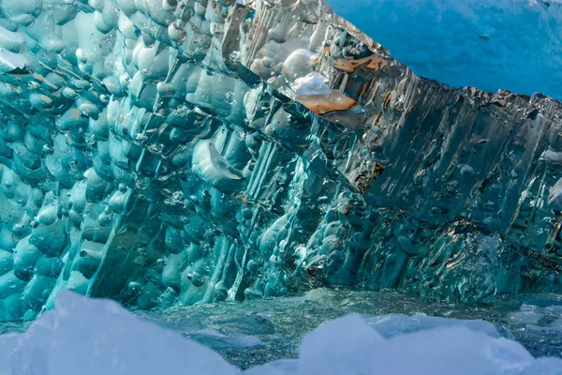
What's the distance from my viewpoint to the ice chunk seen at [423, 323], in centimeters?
I'd say 279.5 centimeters.
